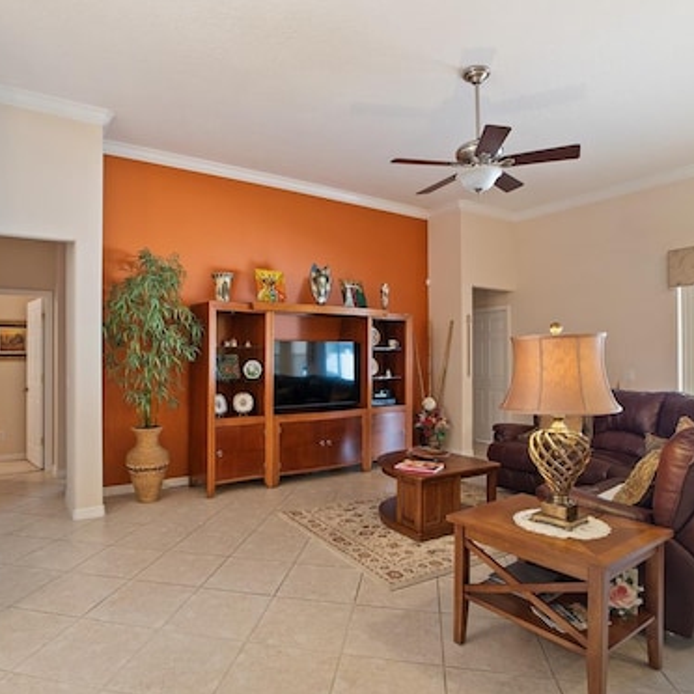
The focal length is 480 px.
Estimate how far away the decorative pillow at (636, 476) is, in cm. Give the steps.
Edge pixels: (662, 448), (618, 503)
Physical size ≈ 34.3 cm
Size in the image = √((662 − 618)² + (503 − 448)²) = 70 px
Depth = focal length × physical size / size in the image = 480 × 34.3 / 70 = 235.2 cm
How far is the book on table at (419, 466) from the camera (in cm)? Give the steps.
Edge pixels: (395, 463), (443, 470)
Physical size ≈ 35.6 cm
Size in the image = √((443 − 395)² + (470 − 463)²) = 49 px
Depth = focal length × physical size / size in the image = 480 × 35.6 / 49 = 348.7 cm
